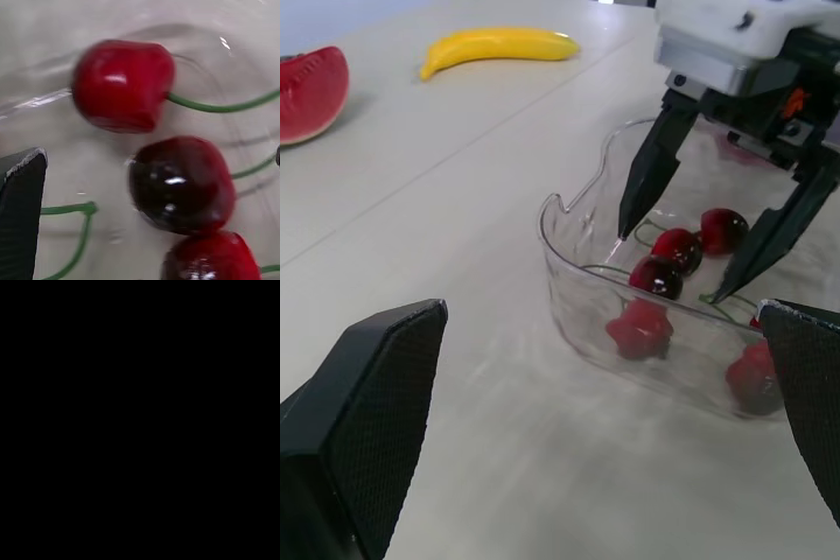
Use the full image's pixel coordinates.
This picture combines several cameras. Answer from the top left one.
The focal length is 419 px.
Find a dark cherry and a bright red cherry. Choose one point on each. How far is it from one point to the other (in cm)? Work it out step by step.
Dark cherry: at (182, 183), depth ≈ 11.6 cm
Bright red cherry: at (123, 86), depth ≈ 12.3 cm
Gap across the image ≈ 3.2 cm
Depth gap = 12.3 − 11.6 = 0.7 cm
Total distance = √(gap across the image² + depth gap²) = √(3.2² + 0.7²) = 3.3 cm
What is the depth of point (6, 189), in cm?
7.5
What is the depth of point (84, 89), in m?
0.126
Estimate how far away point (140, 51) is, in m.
0.128
